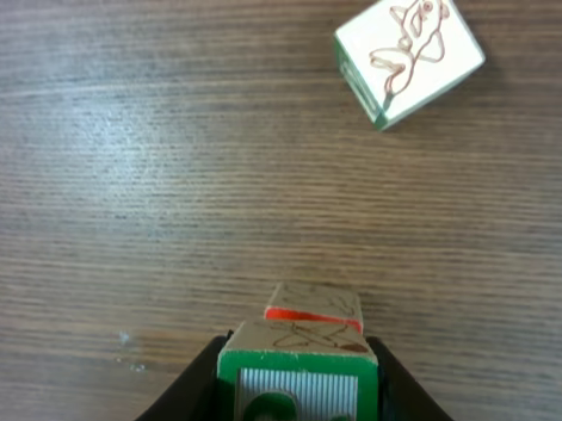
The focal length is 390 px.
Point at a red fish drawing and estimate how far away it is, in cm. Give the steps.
Pixel: (418, 18)
Endpoints: (374, 51), (443, 57)
Apparent size = √((443 − 374)² + (57 − 51)²) = 69 px
Actual size ≈ 1.9 cm
Depth = focal length × actual size / apparent size = 390 × 1.9 / 69 = 10.7 cm
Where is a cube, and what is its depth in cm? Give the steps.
Pixel: (296, 375)
Endpoints: (217, 374), (377, 374)
Apparent size = 377 − 217 = 160 px
Actual size ≈ 3.1 cm
Depth = focal length × actual size / apparent size = 390 × 3.1 / 160 = 7.6 cm
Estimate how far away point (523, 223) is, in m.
0.14
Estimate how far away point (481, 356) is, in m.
0.14
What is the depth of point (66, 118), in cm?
15.2
